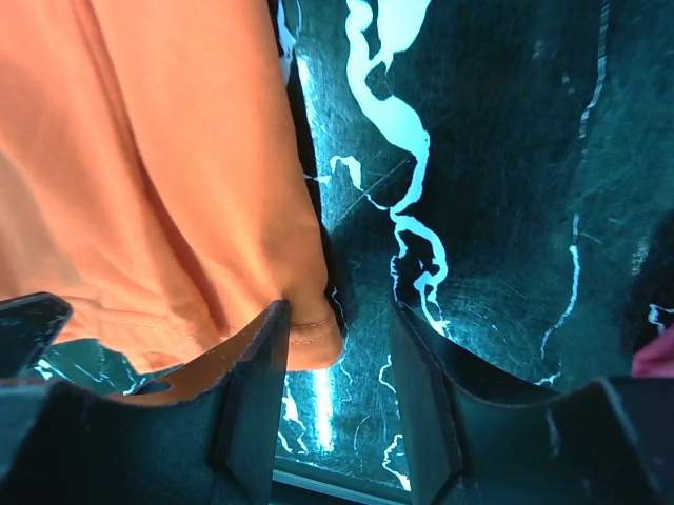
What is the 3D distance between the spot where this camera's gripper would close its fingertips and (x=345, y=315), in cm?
1.3

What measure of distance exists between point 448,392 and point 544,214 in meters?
0.07

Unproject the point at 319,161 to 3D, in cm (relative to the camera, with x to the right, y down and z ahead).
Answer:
(-0.7, -3.1, 13.5)

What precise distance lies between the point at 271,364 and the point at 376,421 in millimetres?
90

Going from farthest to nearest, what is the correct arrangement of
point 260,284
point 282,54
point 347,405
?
point 347,405 → point 260,284 → point 282,54

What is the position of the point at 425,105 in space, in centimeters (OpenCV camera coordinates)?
(2.4, -4.4, 11.8)

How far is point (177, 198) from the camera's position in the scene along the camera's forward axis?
0.468 feet

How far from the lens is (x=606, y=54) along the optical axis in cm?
10.1

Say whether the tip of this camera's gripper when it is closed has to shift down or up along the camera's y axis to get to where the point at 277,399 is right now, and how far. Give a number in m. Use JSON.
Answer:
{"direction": "down", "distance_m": 0.024}

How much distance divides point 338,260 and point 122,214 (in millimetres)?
80

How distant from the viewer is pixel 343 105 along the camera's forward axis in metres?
0.12

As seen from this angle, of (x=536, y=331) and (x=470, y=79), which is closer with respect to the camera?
(x=470, y=79)

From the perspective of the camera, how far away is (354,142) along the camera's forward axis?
12.9cm

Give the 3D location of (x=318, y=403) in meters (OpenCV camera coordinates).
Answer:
(-0.010, 0.067, 0.189)

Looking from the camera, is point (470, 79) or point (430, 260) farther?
point (430, 260)

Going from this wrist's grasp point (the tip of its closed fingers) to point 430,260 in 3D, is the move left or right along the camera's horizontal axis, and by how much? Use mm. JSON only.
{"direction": "right", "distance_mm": 32}

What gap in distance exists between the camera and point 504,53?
0.11 m

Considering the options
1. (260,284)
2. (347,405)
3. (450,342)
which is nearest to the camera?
(450,342)

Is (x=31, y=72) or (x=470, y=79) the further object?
(x=31, y=72)

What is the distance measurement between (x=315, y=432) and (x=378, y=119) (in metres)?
0.15

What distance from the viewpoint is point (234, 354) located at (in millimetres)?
95

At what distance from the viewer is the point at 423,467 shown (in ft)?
0.30

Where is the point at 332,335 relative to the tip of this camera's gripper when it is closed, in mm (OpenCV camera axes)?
(-2, 10, 8)

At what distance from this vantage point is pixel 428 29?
0.359ft

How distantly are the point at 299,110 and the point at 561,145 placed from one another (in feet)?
0.25

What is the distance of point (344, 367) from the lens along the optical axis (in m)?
0.17

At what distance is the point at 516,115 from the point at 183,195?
108mm
